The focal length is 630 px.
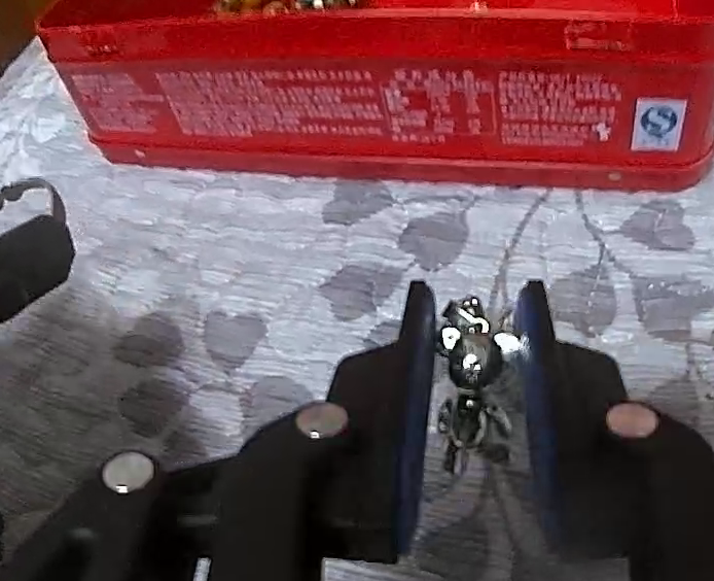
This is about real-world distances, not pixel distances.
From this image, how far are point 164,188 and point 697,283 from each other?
0.19m

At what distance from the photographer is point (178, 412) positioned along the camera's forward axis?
0.601ft

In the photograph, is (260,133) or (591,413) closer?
(591,413)

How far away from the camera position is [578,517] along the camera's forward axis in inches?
2.66

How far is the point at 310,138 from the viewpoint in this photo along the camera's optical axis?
205mm

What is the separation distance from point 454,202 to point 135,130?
0.409 feet

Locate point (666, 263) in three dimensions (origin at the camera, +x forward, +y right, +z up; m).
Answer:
(0.172, 0.091, 0.005)

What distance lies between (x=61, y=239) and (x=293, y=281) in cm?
7.6

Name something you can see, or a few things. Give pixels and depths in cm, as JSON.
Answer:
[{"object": "tin", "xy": [369, 112], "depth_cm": 18.8}, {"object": "small bear charm", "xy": [469, 380], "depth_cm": 11.7}]

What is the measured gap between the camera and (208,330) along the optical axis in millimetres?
197

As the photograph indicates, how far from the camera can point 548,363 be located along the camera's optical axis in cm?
9.1

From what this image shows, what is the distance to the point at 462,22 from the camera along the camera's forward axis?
5.94 inches

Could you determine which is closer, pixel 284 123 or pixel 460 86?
pixel 460 86

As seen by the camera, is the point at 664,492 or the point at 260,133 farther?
the point at 260,133

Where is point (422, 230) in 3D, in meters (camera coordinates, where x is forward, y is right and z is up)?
(0.200, 0.021, 0.019)

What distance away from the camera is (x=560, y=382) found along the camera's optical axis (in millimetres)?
86

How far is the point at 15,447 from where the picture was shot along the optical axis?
187 mm

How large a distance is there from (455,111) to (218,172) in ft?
0.33
